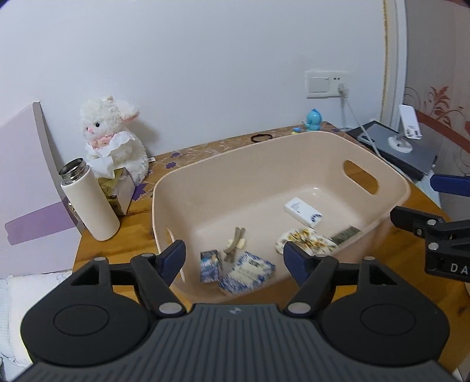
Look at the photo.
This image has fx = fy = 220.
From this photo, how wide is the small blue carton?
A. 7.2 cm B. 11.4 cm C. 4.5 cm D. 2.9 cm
D. 2.9 cm
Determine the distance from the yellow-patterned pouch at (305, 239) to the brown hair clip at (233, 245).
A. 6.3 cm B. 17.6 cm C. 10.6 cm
C. 10.6 cm
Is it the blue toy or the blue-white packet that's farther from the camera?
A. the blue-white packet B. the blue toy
B. the blue toy
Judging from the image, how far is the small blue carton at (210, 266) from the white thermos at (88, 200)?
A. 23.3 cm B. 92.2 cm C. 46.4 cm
A. 23.3 cm
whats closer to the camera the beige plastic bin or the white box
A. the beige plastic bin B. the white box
A. the beige plastic bin
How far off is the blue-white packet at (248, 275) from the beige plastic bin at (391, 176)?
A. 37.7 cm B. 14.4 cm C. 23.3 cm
C. 23.3 cm
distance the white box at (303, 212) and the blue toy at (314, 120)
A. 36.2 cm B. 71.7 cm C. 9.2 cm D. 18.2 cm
A. 36.2 cm
